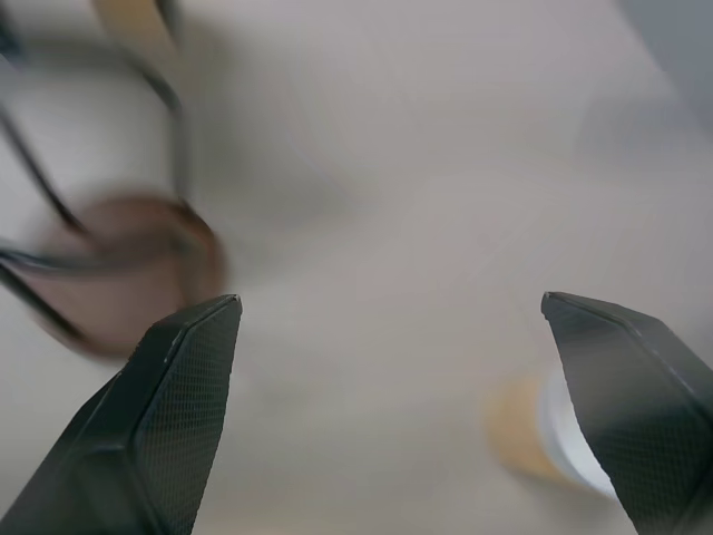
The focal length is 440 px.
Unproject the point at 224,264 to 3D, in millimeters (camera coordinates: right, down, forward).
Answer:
(-78, -2, 270)

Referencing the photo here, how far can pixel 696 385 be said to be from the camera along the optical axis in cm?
6.2

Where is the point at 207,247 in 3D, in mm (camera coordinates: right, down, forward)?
(-88, -12, 271)

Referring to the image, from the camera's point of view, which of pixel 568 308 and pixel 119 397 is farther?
pixel 568 308

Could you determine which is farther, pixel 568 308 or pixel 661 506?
pixel 568 308

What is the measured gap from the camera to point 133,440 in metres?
0.057

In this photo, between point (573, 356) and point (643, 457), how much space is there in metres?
0.024

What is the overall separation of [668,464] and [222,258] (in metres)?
0.246

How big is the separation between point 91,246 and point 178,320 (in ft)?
0.681

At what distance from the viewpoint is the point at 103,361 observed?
9.05 inches

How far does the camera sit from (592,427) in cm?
8.1

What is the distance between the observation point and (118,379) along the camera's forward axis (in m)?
0.064

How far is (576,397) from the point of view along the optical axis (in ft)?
0.283

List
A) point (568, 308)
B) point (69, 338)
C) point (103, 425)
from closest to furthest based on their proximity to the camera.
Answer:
point (103, 425) < point (568, 308) < point (69, 338)

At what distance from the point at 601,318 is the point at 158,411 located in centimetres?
7.6

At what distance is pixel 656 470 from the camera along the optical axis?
65 millimetres

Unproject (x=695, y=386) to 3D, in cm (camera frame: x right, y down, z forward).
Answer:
(4.9, 1.7, 6.2)

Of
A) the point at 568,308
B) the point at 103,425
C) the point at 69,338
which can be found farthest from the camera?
the point at 69,338

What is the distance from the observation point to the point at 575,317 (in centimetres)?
8.8

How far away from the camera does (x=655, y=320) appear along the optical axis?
76 mm
